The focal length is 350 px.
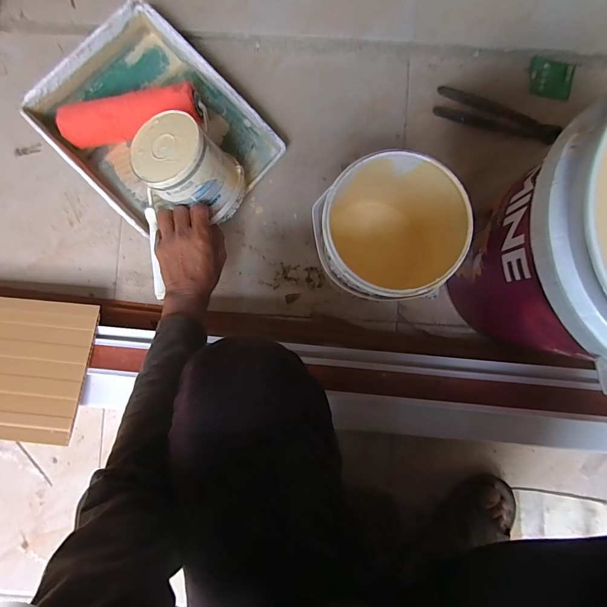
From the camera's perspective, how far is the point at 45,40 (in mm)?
628

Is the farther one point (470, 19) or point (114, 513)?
point (470, 19)

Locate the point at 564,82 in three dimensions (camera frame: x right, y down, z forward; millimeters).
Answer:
(461, -390, 611)

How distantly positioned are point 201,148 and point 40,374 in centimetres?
40.7

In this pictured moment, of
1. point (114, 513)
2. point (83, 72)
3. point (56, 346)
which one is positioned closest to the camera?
point (114, 513)

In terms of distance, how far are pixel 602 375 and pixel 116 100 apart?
0.72 meters

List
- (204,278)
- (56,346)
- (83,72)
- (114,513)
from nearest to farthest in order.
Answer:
(114,513), (204,278), (56,346), (83,72)

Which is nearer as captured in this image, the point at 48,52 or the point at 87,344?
the point at 87,344

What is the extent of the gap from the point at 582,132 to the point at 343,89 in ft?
1.42

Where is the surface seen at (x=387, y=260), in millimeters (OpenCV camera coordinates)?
(146, -74, 603)

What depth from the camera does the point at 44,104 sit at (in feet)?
1.87

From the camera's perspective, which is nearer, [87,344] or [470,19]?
[87,344]

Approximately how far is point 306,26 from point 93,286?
59.5 cm

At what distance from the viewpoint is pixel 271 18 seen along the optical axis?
620 mm

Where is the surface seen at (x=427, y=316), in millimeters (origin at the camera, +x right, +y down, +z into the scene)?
(214, 22, 597)

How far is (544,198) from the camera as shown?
0.31 metres

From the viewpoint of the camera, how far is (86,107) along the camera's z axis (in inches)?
21.30

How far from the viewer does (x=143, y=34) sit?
0.61m

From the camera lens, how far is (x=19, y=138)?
62.0 cm

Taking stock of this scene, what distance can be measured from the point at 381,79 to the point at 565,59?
1.032 ft

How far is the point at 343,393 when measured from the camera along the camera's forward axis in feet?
1.82

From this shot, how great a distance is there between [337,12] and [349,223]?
1.257 feet

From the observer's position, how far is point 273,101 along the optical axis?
616 millimetres
